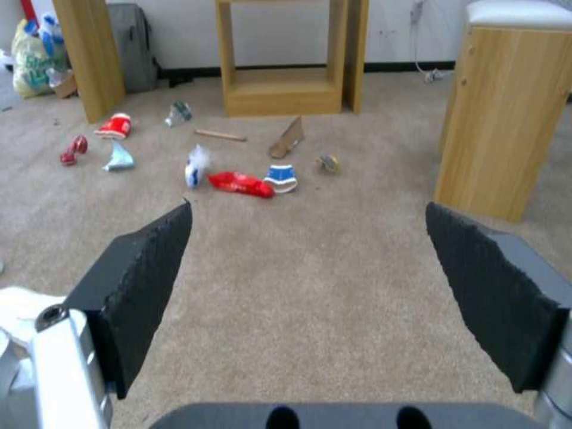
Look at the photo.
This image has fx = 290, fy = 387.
1. Could you figure out which of the spot at pixel column 368, row 221 and the spot at pixel column 172, row 378 is farther away? Use a full sentence.
Seen from the camera, of the spot at pixel column 368, row 221 and the spot at pixel column 172, row 378 the further one is the spot at pixel column 368, row 221.
2. In terms of distance to the camera, which is greater: the spot at pixel column 326, row 379 or the spot at pixel column 43, row 269? Use a full sentence.
From the camera's viewpoint, the farther of the spot at pixel column 326, row 379 and the spot at pixel column 43, row 269 is the spot at pixel column 43, row 269.
3. How much distance separates the camera from the spot at pixel column 494, row 201 (centimeters)? Use a full sentence.
The distance between the lens and the spot at pixel column 494, row 201 is 81.8 centimetres.
4. Figure out whether the spot at pixel column 227, row 126 or the spot at pixel column 431, row 272 is nearer the camera. Use a full sentence.
Between the spot at pixel column 431, row 272 and the spot at pixel column 227, row 126, the one more in the foreground is the spot at pixel column 431, row 272.
